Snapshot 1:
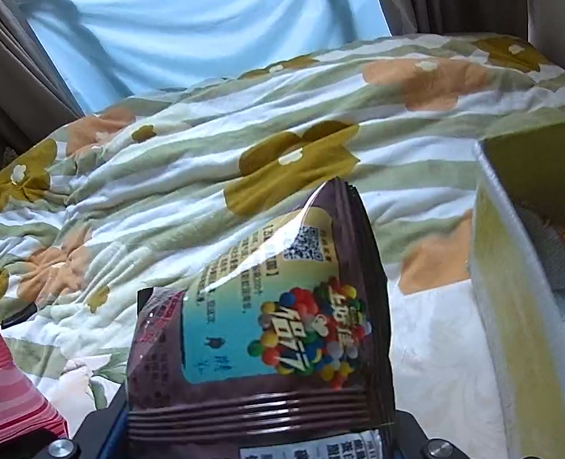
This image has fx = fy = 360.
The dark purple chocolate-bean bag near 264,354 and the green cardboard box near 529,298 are 0.12 meters apart.
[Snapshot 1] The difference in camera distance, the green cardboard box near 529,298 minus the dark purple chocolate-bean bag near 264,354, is 0.04 meters.
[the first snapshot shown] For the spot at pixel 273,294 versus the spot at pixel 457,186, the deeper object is the spot at pixel 457,186.
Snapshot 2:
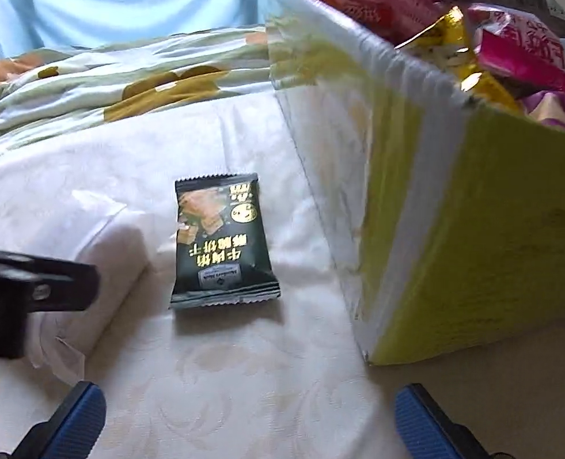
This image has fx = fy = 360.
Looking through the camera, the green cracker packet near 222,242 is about 0.18 meters away.
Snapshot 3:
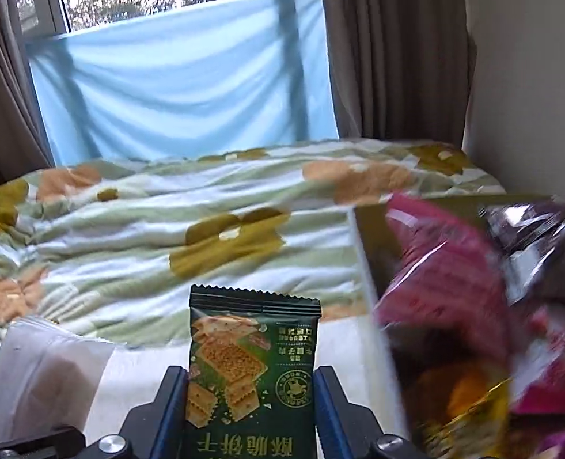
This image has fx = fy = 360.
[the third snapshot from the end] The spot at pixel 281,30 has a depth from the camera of 1.19 meters.
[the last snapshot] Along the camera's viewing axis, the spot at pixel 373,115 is 1.33 meters out.
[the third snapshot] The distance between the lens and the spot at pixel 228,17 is 1.22 meters.
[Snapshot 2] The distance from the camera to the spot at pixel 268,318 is 0.16 meters.
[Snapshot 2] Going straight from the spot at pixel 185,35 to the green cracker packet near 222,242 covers 1.08 meters.
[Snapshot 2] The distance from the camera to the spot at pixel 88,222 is 0.16 meters.
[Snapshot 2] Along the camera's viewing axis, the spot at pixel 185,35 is 1.00 meters out.
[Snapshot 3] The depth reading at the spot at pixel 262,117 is 1.46 meters.
